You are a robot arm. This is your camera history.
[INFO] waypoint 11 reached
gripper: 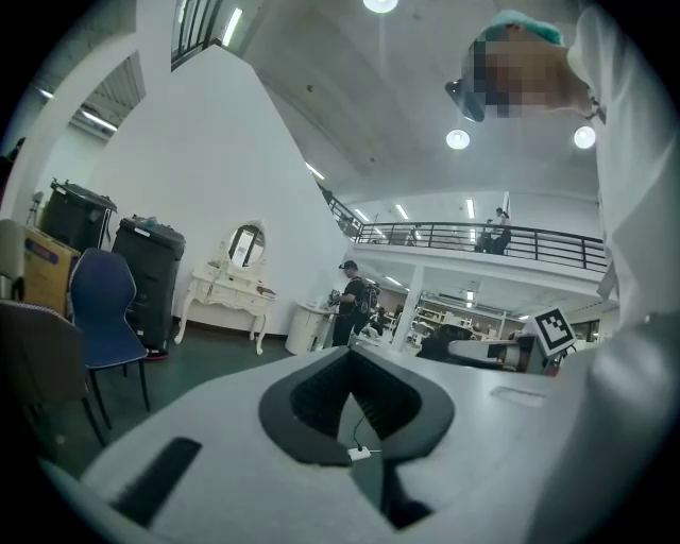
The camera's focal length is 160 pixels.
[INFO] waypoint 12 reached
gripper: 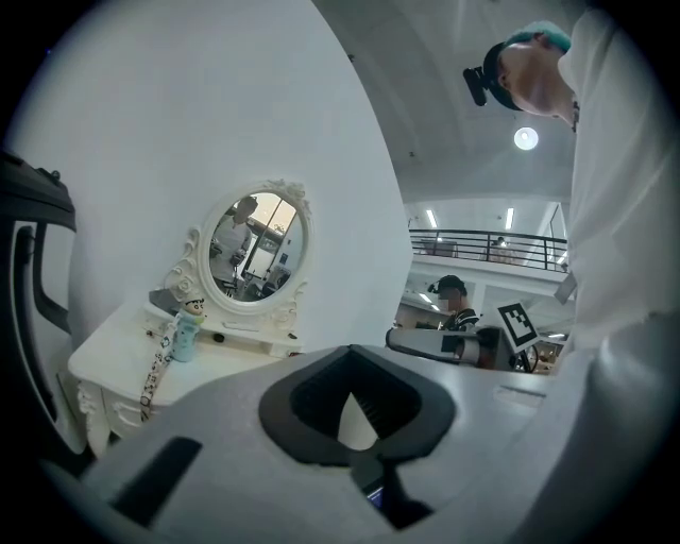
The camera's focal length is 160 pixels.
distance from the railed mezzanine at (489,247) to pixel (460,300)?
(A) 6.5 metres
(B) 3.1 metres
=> B
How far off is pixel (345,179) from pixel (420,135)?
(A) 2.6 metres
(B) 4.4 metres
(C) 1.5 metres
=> B
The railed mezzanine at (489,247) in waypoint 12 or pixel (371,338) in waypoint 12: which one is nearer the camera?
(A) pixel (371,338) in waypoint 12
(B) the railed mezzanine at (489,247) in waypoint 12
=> A
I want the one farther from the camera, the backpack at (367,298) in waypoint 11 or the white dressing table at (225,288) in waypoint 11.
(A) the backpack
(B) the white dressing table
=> A
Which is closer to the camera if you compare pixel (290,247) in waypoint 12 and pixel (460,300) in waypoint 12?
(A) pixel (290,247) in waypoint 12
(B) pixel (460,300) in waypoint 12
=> A
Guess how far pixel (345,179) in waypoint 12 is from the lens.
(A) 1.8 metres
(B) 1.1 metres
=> B
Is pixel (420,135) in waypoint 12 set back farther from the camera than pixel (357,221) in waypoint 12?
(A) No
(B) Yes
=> B
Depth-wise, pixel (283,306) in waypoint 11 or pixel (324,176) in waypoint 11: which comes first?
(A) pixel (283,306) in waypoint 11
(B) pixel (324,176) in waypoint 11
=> A
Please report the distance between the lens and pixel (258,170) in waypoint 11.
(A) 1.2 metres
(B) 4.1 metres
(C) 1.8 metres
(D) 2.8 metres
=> C
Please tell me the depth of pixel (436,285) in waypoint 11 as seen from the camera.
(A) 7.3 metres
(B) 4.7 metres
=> B
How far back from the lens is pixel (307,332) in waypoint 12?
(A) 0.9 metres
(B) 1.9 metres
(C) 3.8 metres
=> A
